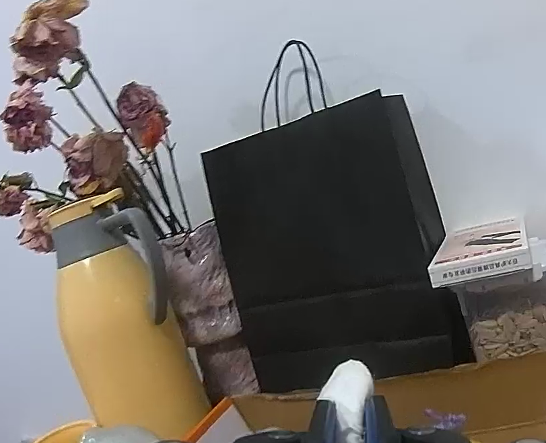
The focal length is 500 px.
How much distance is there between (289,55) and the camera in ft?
2.119

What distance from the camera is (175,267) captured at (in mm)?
628

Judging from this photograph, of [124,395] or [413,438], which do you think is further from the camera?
[124,395]

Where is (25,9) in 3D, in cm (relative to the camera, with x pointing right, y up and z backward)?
(-53.0, 45.5, -89.8)

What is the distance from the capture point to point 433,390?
1.302ft

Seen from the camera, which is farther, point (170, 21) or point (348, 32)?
point (170, 21)

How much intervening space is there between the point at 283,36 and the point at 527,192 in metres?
0.373

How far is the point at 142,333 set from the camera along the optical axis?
1.700 ft

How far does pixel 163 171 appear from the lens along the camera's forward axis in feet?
2.517

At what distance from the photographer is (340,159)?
1.715 feet

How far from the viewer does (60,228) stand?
532 millimetres

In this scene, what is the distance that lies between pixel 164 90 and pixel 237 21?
6.21 inches

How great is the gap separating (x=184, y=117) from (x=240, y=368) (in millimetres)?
372

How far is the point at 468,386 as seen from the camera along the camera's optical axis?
15.08 inches

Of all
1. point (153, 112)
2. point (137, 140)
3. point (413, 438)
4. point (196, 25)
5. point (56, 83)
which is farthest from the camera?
point (56, 83)

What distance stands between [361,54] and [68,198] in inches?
17.14

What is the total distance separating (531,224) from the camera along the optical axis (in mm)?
539

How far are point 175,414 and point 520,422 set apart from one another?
1.183ft

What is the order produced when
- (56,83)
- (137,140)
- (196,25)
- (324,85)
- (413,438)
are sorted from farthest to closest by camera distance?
(56,83)
(196,25)
(324,85)
(137,140)
(413,438)

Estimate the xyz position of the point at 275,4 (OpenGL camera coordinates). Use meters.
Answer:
(-0.005, 0.298, -0.644)

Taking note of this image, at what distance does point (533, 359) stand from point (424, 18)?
1.366 ft

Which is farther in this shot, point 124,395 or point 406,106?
point 406,106

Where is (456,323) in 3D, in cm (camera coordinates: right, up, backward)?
(19.3, -10.6, -49.6)
